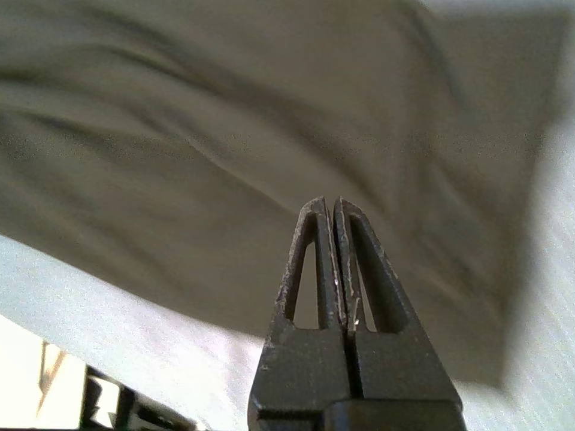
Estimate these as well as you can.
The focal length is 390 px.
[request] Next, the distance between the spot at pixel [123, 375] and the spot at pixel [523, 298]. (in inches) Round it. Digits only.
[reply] 11
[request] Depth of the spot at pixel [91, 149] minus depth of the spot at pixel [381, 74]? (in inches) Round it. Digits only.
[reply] 2
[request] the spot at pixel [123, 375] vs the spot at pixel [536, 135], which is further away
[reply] spot at pixel [123, 375]
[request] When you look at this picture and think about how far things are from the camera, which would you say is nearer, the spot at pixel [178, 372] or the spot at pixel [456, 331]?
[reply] spot at pixel [456, 331]
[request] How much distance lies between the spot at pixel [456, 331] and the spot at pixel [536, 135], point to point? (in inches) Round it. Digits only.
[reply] 4
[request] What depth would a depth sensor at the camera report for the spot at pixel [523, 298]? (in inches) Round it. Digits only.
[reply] 8
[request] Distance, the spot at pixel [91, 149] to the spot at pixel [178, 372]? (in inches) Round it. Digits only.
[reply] 6
